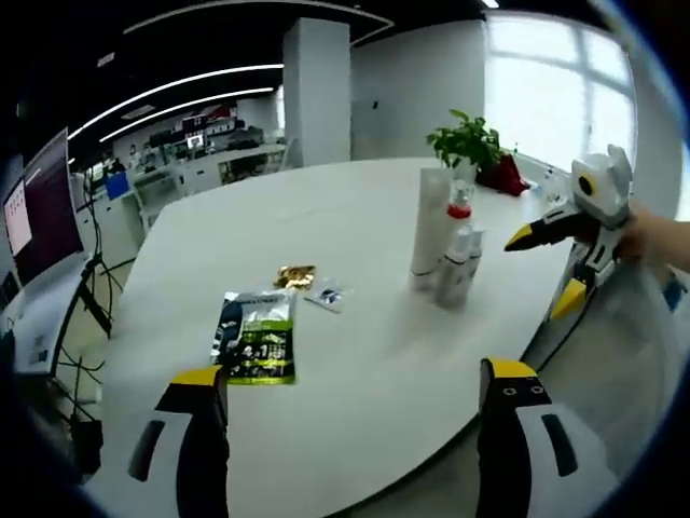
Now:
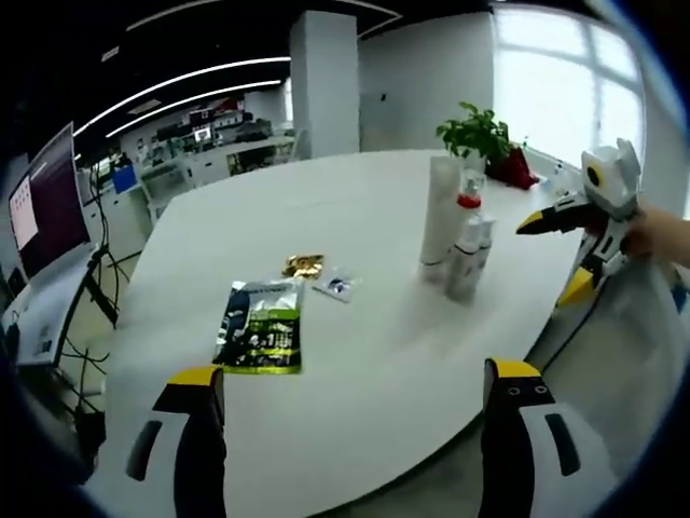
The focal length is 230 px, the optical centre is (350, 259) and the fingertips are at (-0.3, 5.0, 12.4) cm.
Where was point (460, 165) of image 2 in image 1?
[450, 176]
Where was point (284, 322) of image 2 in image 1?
[276, 333]
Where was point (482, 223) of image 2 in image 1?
[472, 233]
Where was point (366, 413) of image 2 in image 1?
[359, 421]
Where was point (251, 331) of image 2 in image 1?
[244, 342]
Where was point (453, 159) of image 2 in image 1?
[443, 169]
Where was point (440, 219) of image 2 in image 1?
[430, 230]
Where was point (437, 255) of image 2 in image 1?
[427, 265]
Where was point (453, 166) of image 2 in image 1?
[443, 178]
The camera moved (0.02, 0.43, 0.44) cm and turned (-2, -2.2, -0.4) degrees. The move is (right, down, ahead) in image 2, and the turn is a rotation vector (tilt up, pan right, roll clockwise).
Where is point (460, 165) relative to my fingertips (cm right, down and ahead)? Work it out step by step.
In image 1: (450, 176)
Lens distortion: too large to triangulate
Depth ≈ 25.8 cm
Right of the camera ≈ 14.5 cm
Down from the camera ≈ -12.3 cm
From the fingertips = (right, down, depth) - fingertips = (14.5, -12.3, 25.8) - (-0.3, 5.0, 12.4) = (14.8, -17.3, 13.4) cm
Between the fingers? no
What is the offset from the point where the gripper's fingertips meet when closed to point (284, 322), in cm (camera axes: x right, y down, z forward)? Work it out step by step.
In image 1: (276, 333)
Lens distortion: small
With the camera's turn undone = (276, 333) rotated by (2, 2.2, 0.4) degrees = (286, 323)
Shift in x = 286 - 284 = 2 px, too small to triangulate
Depth ≈ 28.4 cm
Right of the camera ≈ -8.7 cm
Down from the camera ≈ 8.2 cm
From the fingertips = (right, down, depth) - fingertips = (-8.7, 8.2, 28.4) - (-0.3, 5.0, 12.4) = (-8.4, 3.2, 16.0) cm
Between the fingers? no
